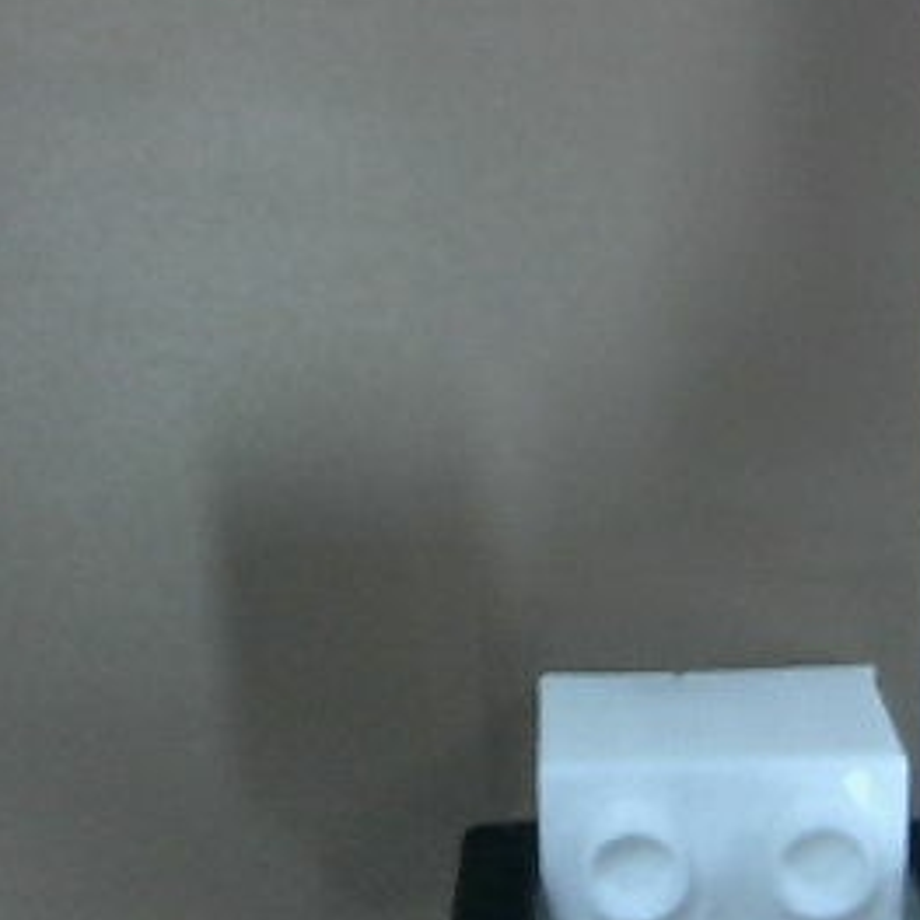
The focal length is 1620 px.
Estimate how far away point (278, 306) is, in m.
0.15
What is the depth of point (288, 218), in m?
0.15
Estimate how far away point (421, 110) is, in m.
0.15
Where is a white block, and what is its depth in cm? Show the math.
Location: (722, 809)
Opposite edges: (548, 882), (904, 876)
Size in the image = √((904 - 548)² + (882 - 876)²) = 356 px
Physical size ≈ 3.2 cm
Distance = focal length · physical size / size in the image = 1620 · 3.2 / 356 = 14.6 cm
